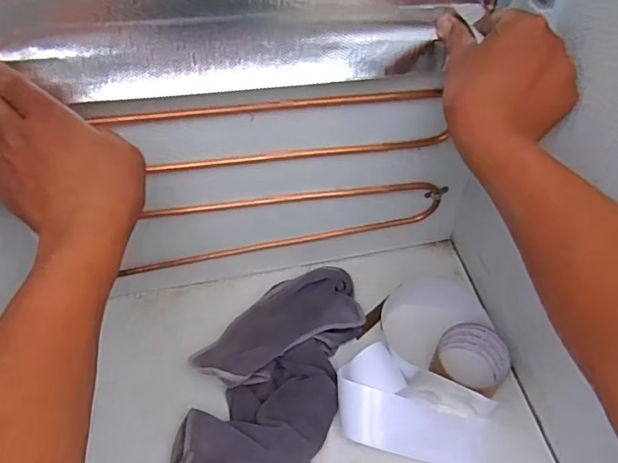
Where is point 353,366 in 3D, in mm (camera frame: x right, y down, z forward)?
(49, 150, 547)

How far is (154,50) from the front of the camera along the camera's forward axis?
436 mm

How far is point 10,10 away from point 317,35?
0.774 feet

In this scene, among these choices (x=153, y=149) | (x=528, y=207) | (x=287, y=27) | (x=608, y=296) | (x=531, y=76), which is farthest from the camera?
(x=153, y=149)

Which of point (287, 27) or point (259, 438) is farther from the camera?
point (259, 438)

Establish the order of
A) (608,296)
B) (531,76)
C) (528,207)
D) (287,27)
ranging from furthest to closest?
(287,27)
(531,76)
(528,207)
(608,296)

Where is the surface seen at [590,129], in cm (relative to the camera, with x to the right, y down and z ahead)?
(22.1, -7.9, 40.3)

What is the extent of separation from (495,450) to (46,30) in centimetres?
57.9

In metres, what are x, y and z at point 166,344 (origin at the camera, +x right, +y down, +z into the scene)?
(-0.175, 0.141, 0.619)

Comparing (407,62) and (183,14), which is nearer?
(183,14)

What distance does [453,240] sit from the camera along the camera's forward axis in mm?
720

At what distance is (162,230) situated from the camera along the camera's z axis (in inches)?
23.60

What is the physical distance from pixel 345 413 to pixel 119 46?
1.319ft

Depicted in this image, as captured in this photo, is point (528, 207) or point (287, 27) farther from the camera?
point (287, 27)

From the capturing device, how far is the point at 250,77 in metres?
0.47

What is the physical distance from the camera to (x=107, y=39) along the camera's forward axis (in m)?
0.43

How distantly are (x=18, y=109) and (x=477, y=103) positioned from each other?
0.34 metres

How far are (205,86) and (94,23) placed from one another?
0.09 m

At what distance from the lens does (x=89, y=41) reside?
0.43 meters

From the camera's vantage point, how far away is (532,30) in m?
0.39

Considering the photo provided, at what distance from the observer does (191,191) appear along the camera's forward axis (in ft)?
1.85

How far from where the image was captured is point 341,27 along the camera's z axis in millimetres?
462

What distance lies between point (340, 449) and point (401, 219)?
1.000 ft
